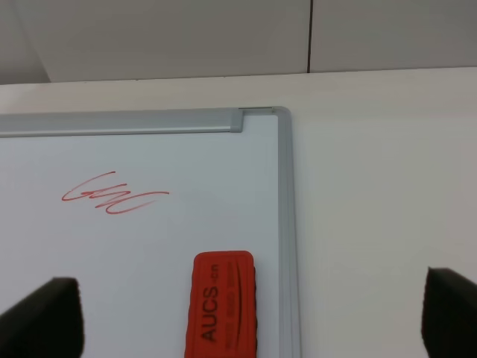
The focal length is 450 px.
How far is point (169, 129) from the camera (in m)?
0.575
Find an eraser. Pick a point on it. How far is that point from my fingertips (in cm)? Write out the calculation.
Where the fingertips would meet: pixel (249, 292), depth ≈ 12.0 cm
Eraser: pixel (219, 306), depth ≈ 37.6 cm
Ahead = object depth − fingertip depth = 37.6 − 12.0 = 25.6 cm
Right of the fingertips ≈ -2.0 cm
Down from the fingertips ≈ 7.4 cm
Distance = √(ahead² + right² + down²) = √(25.6² + (-2.0)² + 7.4²) = 26.7 cm
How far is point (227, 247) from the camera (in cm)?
44.7
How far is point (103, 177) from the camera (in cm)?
52.1
